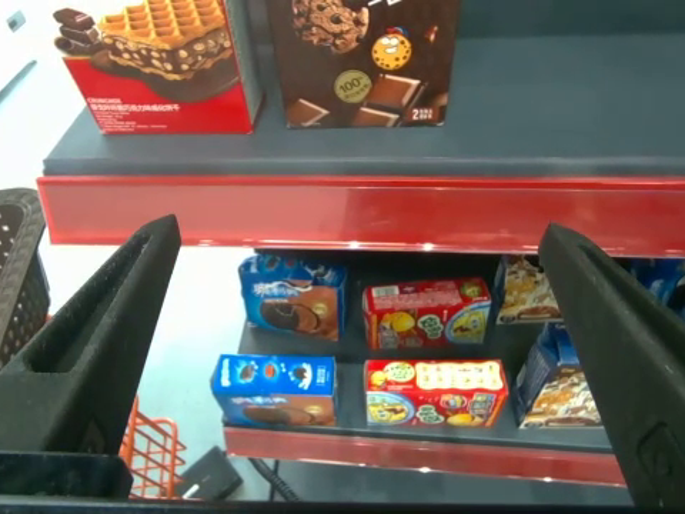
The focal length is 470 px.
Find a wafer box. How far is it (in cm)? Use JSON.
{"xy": [159, 57], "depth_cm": 24.4}
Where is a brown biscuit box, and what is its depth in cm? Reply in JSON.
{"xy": [366, 50], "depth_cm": 23.2}
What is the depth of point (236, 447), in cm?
58.9
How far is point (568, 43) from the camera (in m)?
0.305
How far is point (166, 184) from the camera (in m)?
0.253
